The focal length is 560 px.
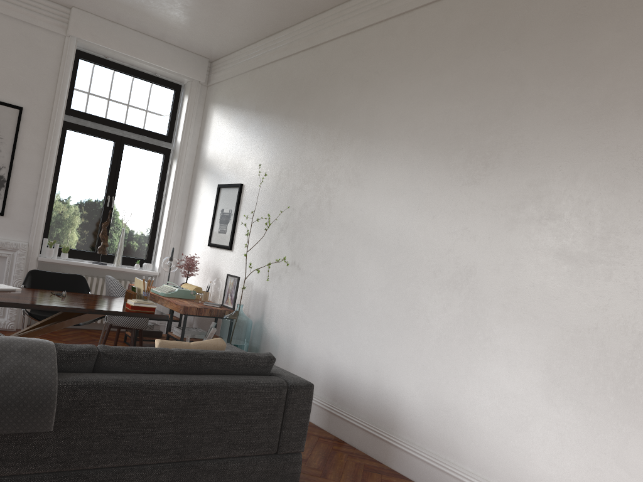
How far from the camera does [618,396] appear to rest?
296 cm

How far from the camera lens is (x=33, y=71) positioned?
6.71m

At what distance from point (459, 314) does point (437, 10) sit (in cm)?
246

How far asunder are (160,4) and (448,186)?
166 inches

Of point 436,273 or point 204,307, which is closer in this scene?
point 436,273

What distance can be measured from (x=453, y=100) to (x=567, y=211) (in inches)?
52.6

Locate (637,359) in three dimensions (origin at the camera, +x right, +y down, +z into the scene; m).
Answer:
(1.65, 0.56, 2.91)

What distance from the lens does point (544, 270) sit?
340cm

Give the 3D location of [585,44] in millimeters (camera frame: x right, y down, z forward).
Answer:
(1614, -1274, 3404)

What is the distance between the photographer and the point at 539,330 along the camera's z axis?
3370mm

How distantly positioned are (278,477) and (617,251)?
2388 mm

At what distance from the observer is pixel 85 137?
7.37 m

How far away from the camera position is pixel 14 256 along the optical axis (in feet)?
22.0

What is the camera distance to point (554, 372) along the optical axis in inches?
128

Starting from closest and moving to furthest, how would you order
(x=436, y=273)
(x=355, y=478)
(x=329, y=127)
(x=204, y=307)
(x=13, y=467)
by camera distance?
(x=13, y=467) → (x=355, y=478) → (x=436, y=273) → (x=329, y=127) → (x=204, y=307)

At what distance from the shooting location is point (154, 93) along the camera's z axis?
787 centimetres

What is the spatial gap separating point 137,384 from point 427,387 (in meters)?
2.06

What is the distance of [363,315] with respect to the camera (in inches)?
183

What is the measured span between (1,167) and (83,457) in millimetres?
5056

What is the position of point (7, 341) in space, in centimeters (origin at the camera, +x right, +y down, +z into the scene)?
(-151, 43, 267)

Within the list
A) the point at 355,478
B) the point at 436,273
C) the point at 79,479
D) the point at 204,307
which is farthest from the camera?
the point at 204,307

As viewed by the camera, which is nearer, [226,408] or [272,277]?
[226,408]

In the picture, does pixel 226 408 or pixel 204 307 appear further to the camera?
pixel 204 307
